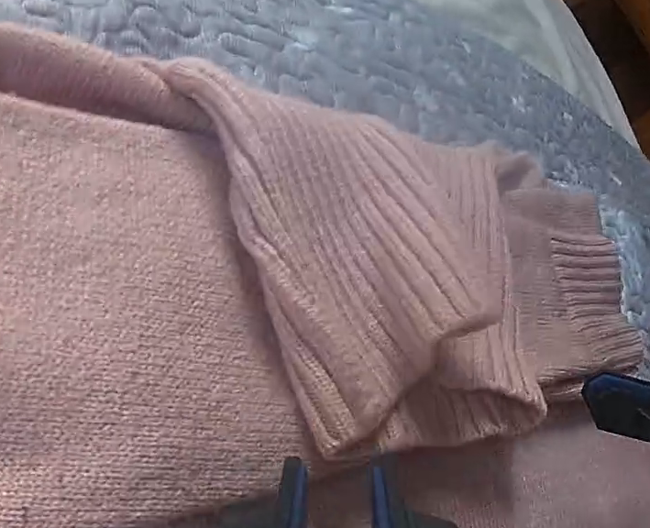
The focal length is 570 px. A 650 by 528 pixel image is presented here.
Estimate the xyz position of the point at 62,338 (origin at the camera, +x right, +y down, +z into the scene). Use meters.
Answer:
(-0.069, 0.018, 0.135)

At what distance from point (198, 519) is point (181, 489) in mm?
12

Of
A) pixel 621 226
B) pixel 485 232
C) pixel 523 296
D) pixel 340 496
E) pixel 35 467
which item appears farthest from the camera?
pixel 621 226

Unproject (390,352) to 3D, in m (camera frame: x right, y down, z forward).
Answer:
(0.022, 0.029, 0.184)

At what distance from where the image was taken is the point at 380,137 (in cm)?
23.8

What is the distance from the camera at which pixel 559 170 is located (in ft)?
1.433

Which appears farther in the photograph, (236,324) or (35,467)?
(236,324)

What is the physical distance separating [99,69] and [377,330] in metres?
0.140

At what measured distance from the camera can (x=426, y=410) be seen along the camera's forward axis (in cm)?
19.3

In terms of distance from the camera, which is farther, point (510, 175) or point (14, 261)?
point (510, 175)

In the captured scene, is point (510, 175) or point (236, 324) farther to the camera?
point (510, 175)

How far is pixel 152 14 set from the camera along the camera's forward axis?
0.247 m

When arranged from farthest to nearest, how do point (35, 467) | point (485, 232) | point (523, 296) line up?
1. point (523, 296)
2. point (485, 232)
3. point (35, 467)

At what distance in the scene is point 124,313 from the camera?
151 mm

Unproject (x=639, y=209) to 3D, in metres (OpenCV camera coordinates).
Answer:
(0.353, -0.070, 0.563)

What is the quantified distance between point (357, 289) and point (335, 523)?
80mm

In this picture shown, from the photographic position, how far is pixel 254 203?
186 mm

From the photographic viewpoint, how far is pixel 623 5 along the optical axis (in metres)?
1.645

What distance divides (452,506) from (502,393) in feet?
0.163

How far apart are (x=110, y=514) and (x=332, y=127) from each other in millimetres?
165

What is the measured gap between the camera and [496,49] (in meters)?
0.475

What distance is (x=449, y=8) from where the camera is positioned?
1.498ft

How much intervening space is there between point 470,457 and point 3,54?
0.244 metres
